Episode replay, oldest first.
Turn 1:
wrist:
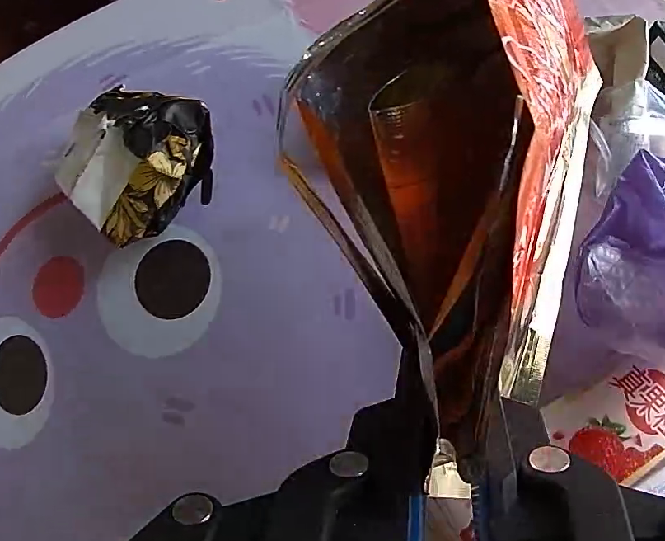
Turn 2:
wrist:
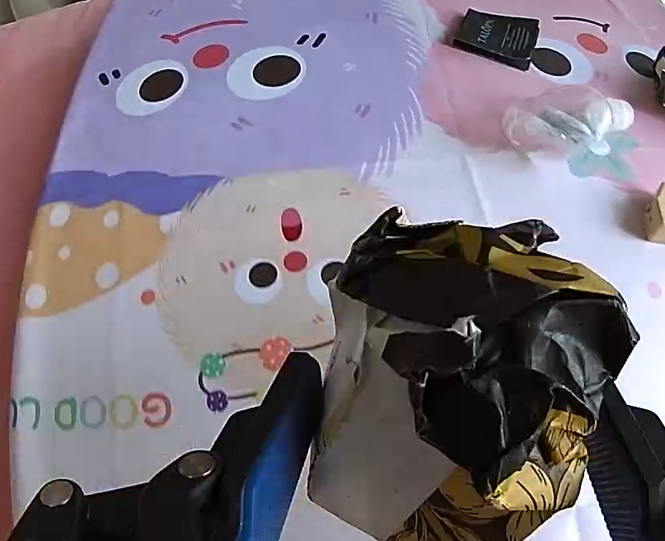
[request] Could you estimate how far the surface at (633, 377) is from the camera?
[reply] 10.6 inches
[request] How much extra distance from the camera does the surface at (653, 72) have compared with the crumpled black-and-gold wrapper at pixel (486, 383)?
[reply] 12.7 inches
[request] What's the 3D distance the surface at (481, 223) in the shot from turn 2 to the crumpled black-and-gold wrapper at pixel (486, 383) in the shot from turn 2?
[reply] 10.3 inches
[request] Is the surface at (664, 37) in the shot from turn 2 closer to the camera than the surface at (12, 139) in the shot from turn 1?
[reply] no
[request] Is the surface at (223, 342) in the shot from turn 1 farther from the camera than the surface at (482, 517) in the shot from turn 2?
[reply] yes
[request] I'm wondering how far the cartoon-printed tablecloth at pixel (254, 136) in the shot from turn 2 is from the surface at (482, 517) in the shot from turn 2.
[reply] 13.0 inches
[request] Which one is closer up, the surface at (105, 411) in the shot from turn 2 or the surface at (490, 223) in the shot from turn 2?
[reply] the surface at (105, 411) in the shot from turn 2
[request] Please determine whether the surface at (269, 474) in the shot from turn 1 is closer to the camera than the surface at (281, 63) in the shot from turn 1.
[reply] yes
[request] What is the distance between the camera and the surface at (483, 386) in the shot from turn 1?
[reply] 3.4 inches
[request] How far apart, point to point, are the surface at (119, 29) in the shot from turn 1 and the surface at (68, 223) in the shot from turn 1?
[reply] 5.5 inches
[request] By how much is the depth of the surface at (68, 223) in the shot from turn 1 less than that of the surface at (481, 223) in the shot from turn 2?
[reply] 3.7 inches
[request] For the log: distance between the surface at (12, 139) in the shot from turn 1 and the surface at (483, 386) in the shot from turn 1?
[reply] 11.5 inches
